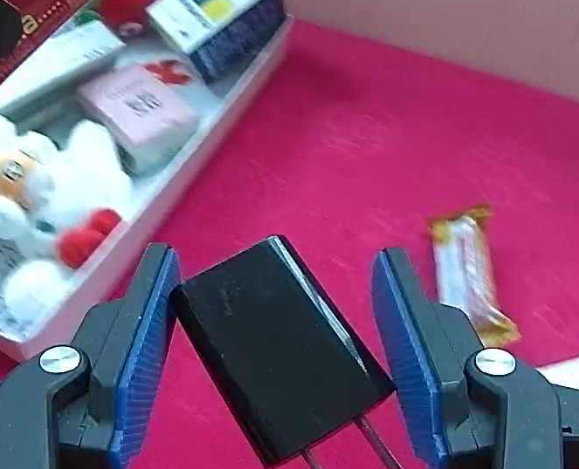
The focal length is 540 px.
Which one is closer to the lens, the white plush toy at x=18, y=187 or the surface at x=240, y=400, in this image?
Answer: The surface at x=240, y=400
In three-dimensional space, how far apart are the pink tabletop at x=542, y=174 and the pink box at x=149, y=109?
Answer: 264 mm
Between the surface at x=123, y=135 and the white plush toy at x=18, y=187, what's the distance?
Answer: 82 mm
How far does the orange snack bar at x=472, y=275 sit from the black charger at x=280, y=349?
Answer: 180 mm
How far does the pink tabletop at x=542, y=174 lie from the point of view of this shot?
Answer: 344 mm
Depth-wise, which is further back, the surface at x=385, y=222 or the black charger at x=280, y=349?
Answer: The surface at x=385, y=222
